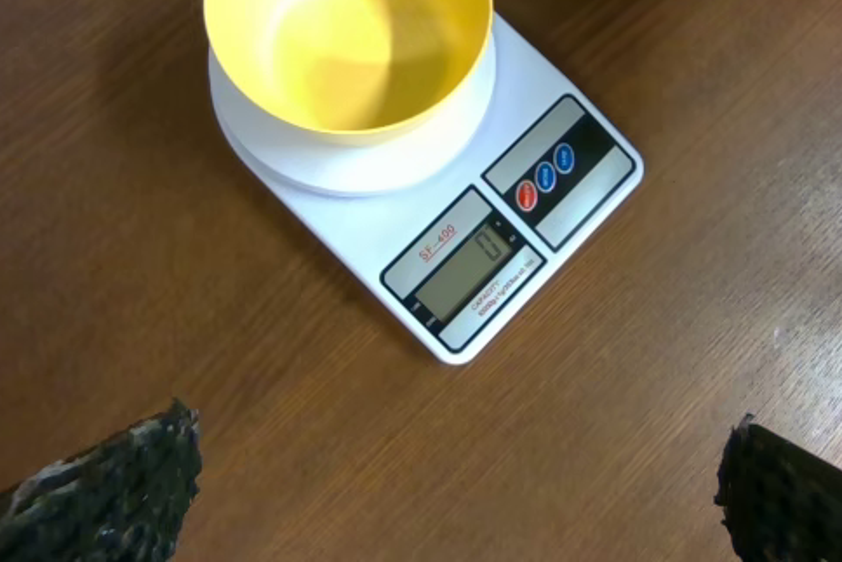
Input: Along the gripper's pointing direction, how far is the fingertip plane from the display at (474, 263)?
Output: Around 0.184 m.
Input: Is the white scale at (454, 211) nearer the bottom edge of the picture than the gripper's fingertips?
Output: No.
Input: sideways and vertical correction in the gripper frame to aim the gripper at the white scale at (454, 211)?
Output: 0.007 m left / 0.037 m down.
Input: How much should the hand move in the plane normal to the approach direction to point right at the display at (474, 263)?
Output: 0.003 m right / 0.060 m down.
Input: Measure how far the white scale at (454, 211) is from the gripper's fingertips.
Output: Around 0.199 m.
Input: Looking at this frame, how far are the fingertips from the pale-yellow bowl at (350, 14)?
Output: Around 0.245 m.
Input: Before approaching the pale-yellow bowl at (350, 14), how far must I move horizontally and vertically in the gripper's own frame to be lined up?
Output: 0.059 m left / 0.054 m up.
